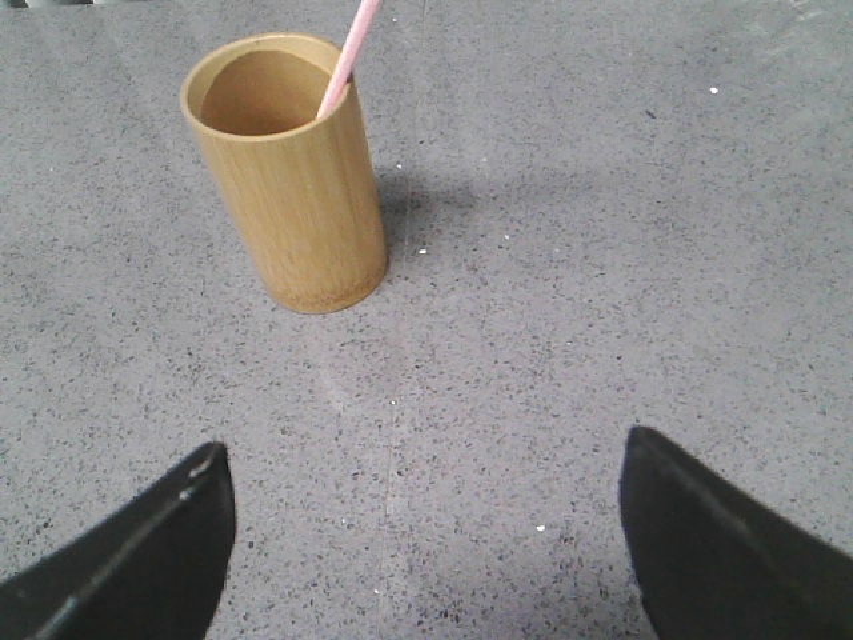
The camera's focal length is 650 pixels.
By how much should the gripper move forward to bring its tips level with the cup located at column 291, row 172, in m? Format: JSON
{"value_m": 0.197}

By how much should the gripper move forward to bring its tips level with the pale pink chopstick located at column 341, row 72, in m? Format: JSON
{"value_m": 0.209}

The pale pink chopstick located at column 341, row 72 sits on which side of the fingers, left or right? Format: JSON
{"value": "left"}

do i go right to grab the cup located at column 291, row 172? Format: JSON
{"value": false}

